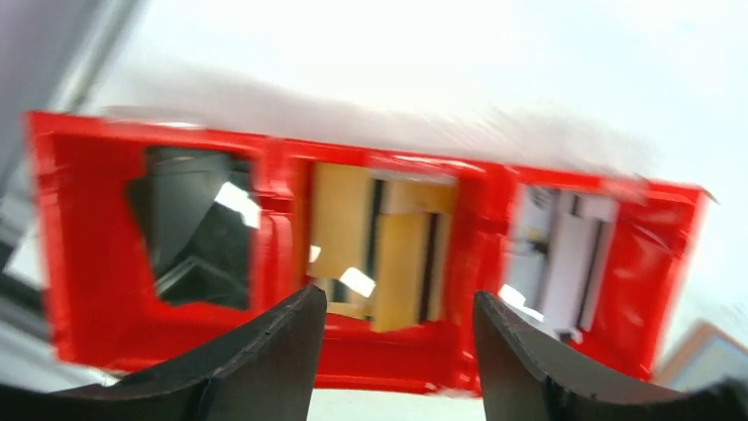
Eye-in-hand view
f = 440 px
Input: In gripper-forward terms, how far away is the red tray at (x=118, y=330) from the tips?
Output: roughly 61 mm
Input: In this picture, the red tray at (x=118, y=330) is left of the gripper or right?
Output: left
